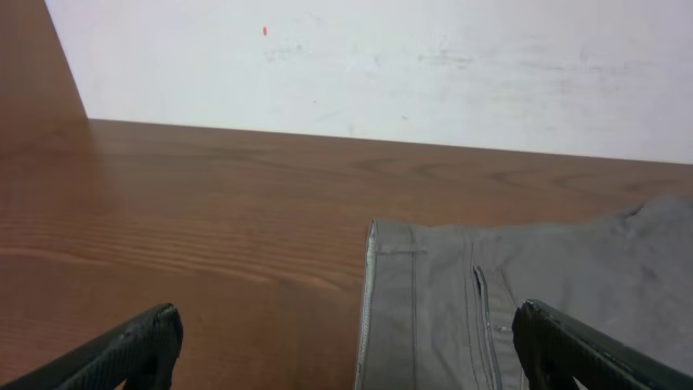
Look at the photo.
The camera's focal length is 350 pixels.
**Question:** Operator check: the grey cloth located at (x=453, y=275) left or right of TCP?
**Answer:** right

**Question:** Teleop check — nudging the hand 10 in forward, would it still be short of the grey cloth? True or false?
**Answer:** False

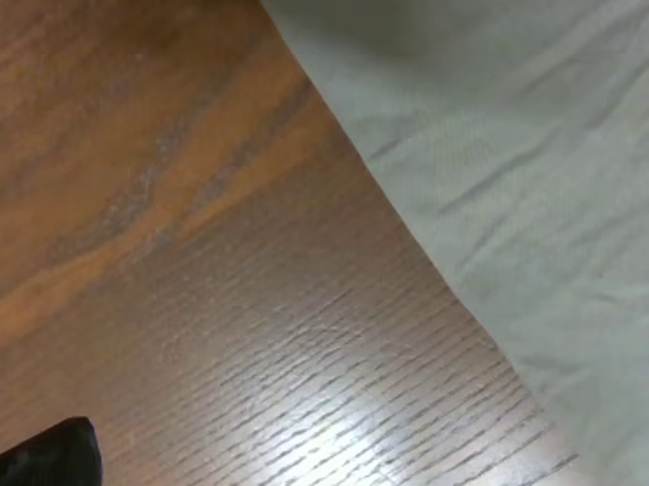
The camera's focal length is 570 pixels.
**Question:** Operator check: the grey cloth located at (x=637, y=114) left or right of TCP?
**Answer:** right

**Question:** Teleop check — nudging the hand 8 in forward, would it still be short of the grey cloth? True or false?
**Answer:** False

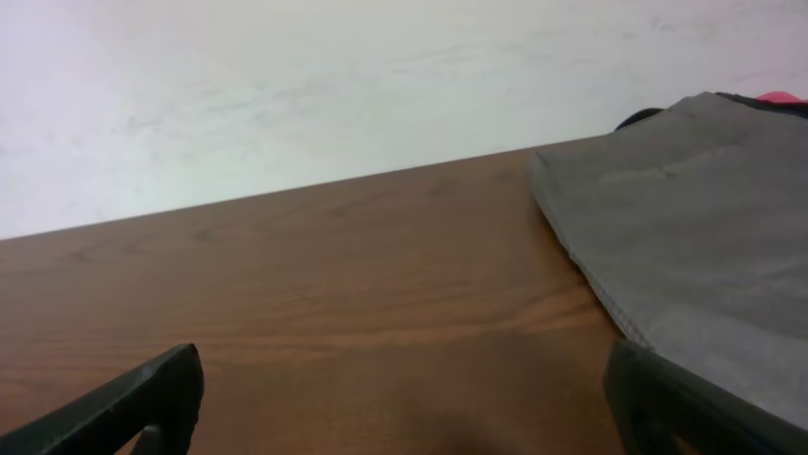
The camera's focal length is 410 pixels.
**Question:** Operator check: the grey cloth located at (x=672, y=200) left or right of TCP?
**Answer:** right

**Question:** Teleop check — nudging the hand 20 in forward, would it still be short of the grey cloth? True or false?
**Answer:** False

